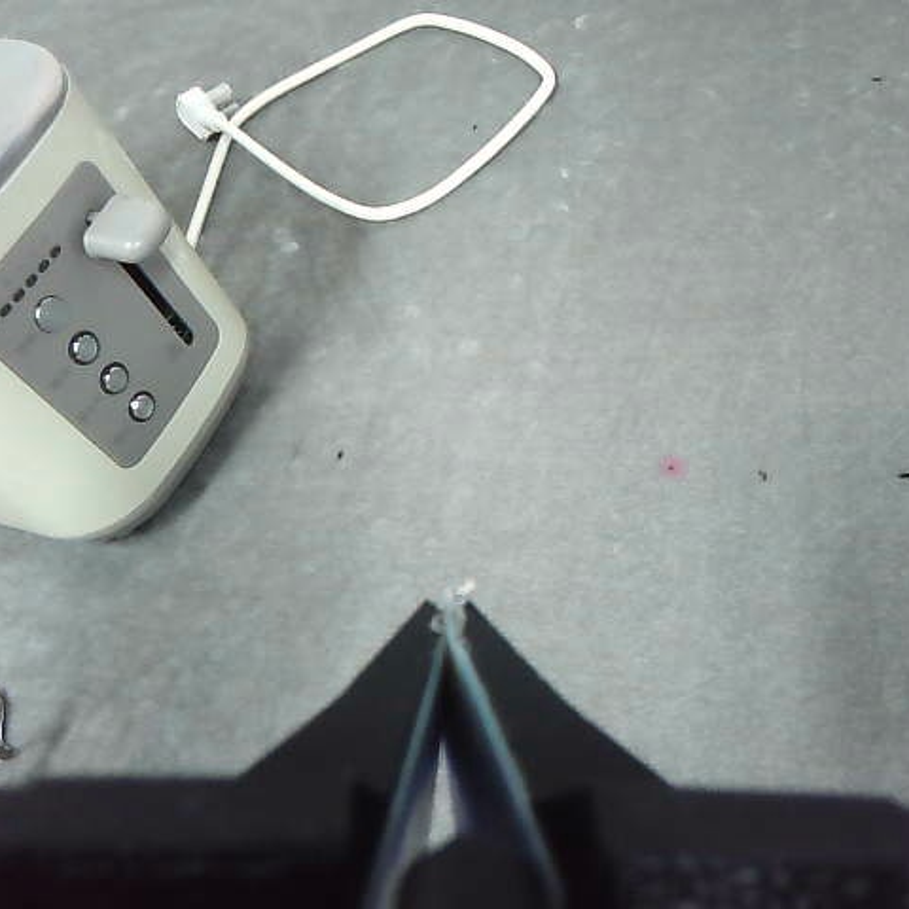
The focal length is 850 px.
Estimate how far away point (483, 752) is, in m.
0.095
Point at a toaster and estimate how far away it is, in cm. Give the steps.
Pixel: (44, 349)
Opposite edges: (44, 50), (44, 534)
Size in the image = 534 - 50 = 484 px
Real size: about 20.4 cm
Depth = focal length * real size / size in the image = 850 * 20.4 / 484 = 35.8 cm
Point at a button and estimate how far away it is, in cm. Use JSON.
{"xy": [116, 374], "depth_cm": 36.3}
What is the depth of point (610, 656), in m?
0.332
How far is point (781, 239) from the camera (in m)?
0.417
